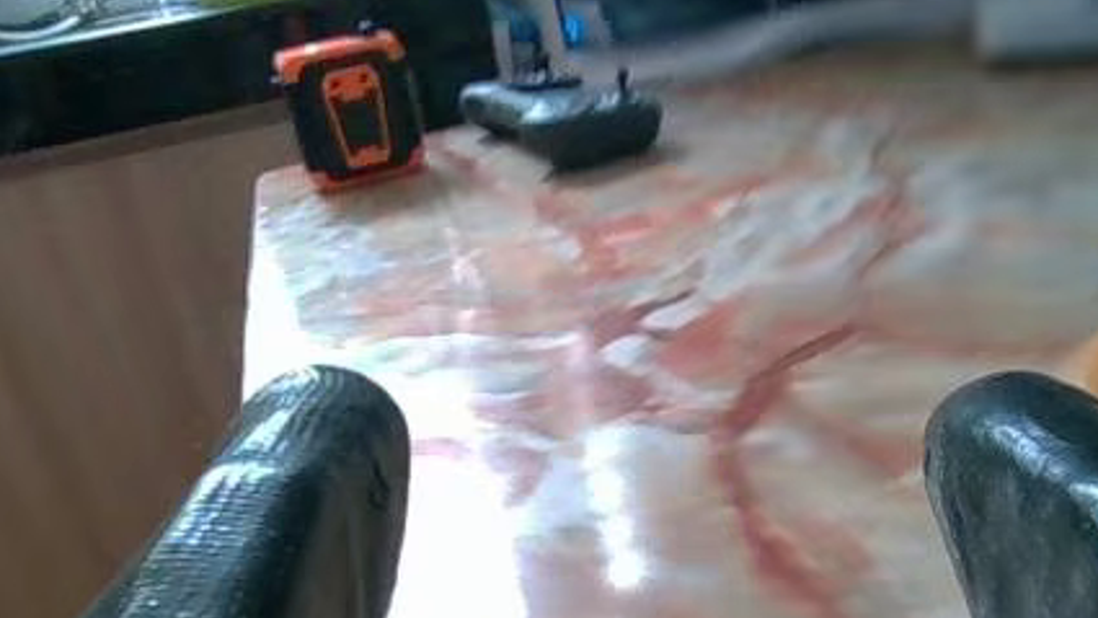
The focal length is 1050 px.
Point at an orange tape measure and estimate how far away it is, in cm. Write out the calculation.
Position in the image: (339, 104)
Endpoints: (291, 123), (414, 90)
Apparent size = sqrt((414 - 291)^2 + (123 - 90)^2) = 127 px
Actual size ≈ 7.8 cm
Distance = focal length * actual size / apparent size = 1050 * 7.8 / 127 = 64.5 cm
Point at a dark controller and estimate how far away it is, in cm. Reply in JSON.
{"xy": [572, 120], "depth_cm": 61.0}
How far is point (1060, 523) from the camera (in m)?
0.078
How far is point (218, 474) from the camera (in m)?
0.078
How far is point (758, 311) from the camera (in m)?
0.383
